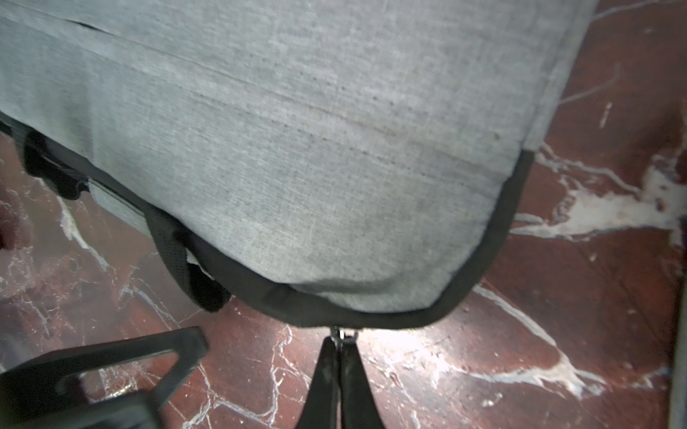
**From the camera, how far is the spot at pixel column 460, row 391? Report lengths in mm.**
117 mm

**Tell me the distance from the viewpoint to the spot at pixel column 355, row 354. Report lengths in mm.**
81 mm

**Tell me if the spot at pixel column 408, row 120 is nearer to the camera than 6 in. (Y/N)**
Y

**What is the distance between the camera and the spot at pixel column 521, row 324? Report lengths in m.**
0.105 m

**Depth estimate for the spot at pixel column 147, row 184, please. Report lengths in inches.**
4.3 in

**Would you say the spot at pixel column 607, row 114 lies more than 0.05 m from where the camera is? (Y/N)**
Y

